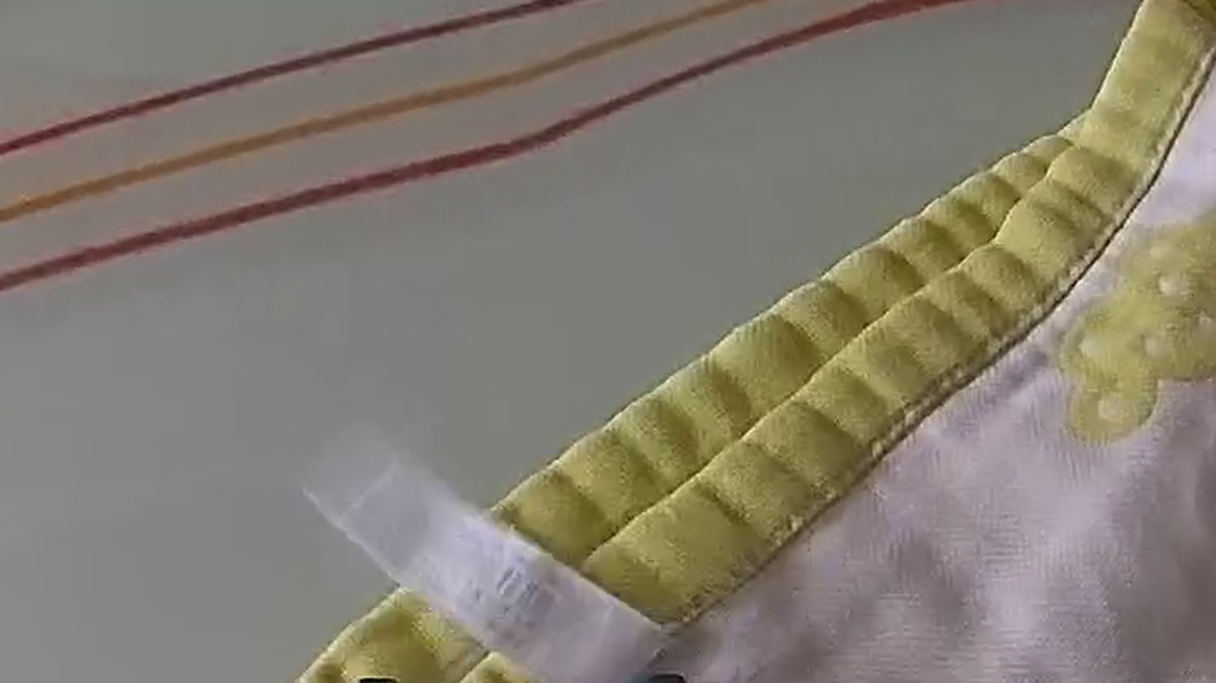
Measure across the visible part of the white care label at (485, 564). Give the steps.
Actual span ~ 1.5 cm
Endpoints: (449, 618), (509, 529)
Apparent span = sqrt((509 - 449)**2 + (618 - 529)**2) = 107 px
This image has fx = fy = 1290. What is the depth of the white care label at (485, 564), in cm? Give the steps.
Depth = focal length * actual span / apparent span = 1290 * 1.5 / 107 = 18.1 cm
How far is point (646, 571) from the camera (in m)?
0.174
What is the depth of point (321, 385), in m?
0.226
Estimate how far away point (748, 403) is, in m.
0.193
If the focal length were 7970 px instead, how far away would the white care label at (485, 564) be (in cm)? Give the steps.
Depth = focal length * actual span / apparent span = 7970 * 1.5 / 107 = 111.7 cm
